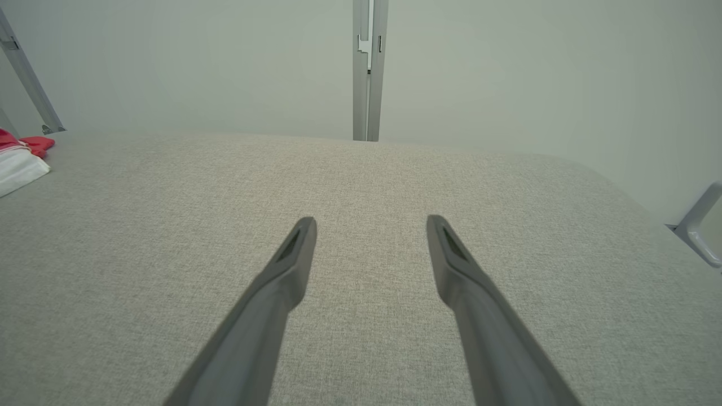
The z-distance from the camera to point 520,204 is 33.8 cm.
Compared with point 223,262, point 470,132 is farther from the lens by 51.0 cm.
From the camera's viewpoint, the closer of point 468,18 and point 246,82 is point 468,18.
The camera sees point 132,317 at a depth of 20.6 cm.
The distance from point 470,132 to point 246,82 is 61.8 cm.
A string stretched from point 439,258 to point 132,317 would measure 24.0 cm.
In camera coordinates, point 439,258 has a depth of 9.1 cm.
